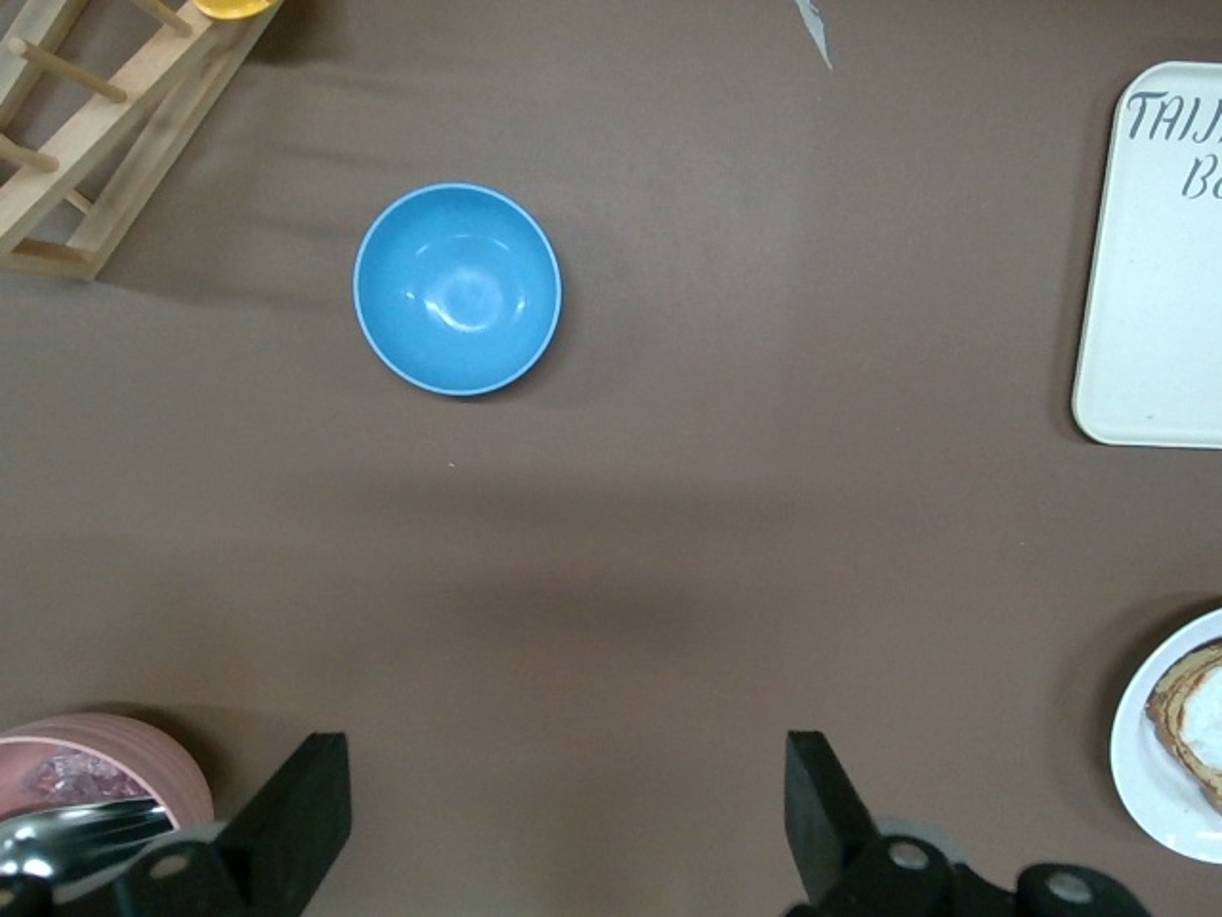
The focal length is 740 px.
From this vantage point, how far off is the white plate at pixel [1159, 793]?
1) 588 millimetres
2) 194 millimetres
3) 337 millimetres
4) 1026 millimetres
1) 588 millimetres

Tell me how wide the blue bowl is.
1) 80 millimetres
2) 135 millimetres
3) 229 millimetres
2) 135 millimetres

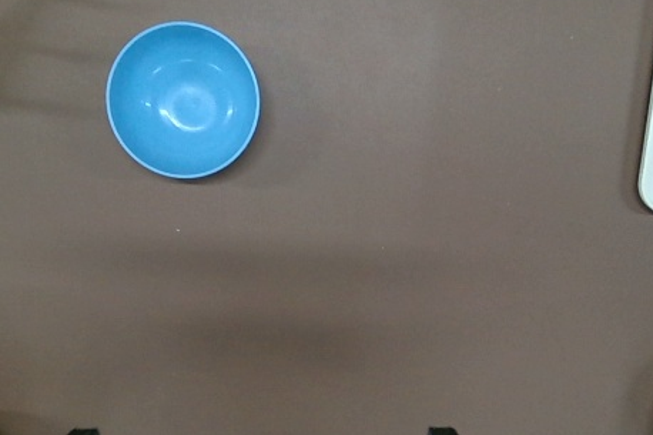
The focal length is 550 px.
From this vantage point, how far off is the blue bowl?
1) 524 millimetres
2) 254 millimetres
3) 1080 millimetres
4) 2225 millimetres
1) 524 millimetres

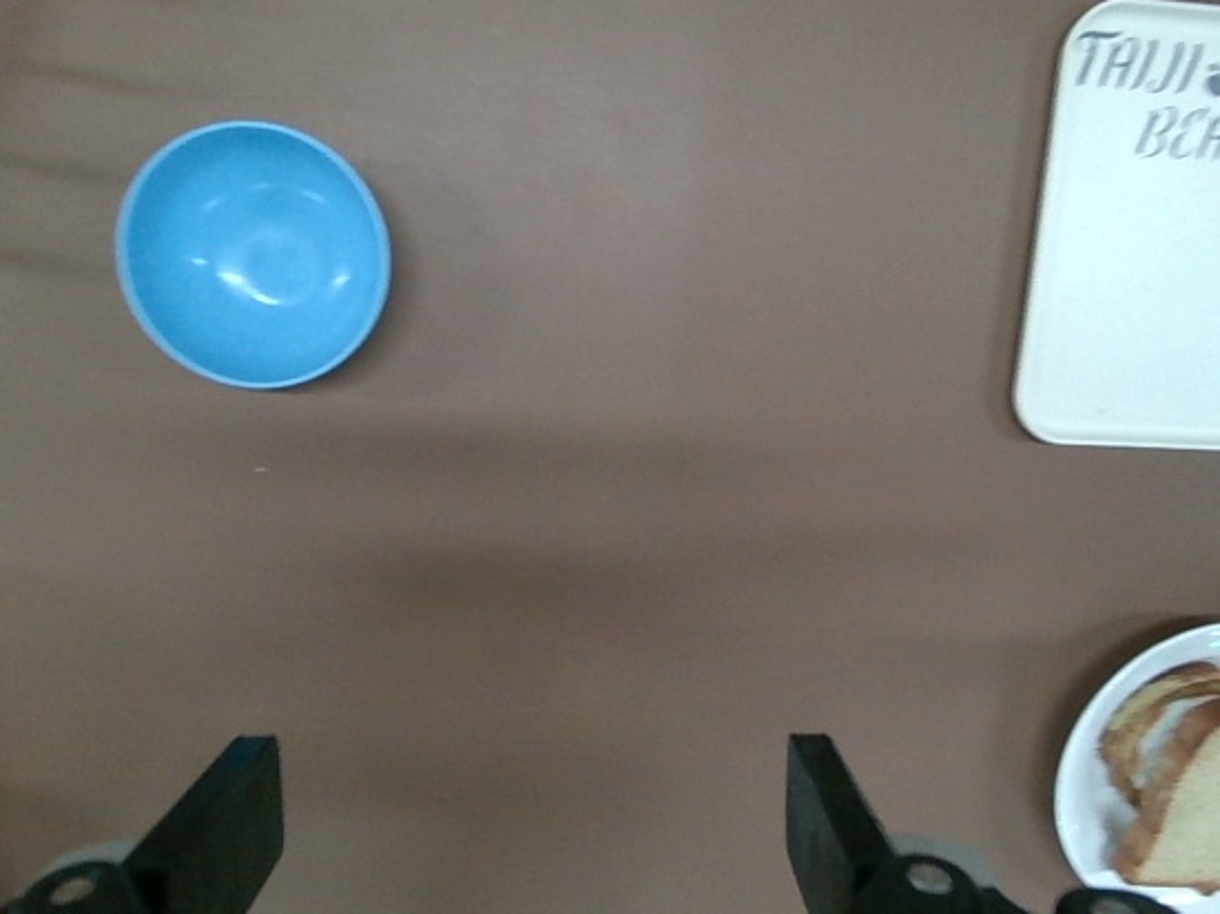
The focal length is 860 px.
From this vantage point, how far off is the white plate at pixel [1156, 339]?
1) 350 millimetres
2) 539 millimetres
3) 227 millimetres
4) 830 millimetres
2) 539 millimetres

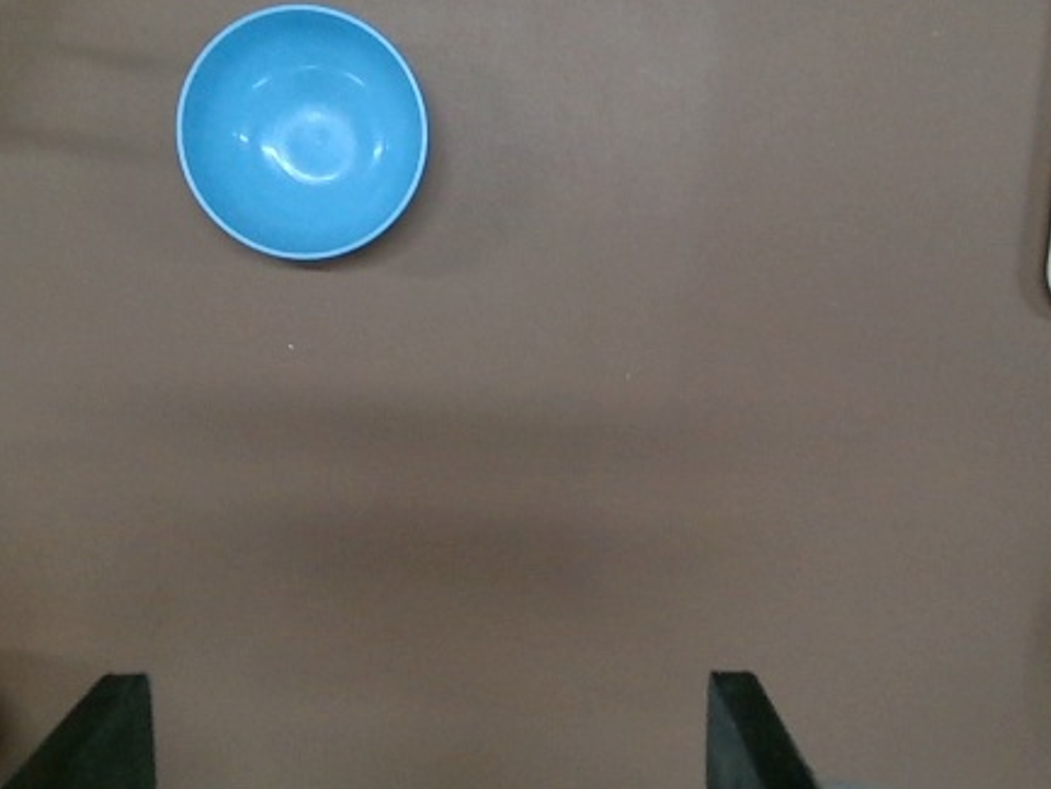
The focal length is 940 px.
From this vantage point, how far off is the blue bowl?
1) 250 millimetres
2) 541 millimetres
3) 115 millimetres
2) 541 millimetres

